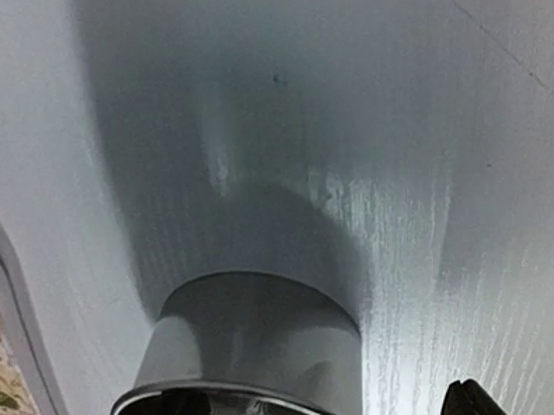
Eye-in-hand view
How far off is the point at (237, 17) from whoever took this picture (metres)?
0.080 metres

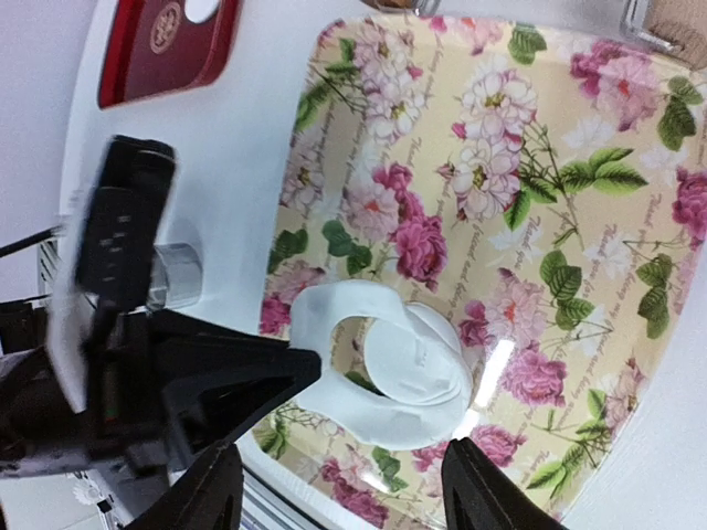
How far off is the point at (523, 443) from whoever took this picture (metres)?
0.166 metres

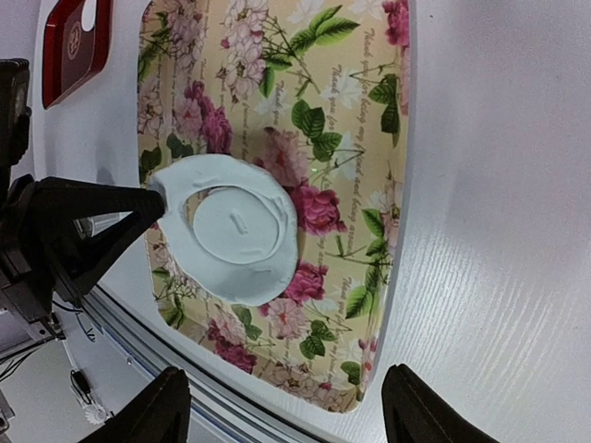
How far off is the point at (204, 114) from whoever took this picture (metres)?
0.208 metres

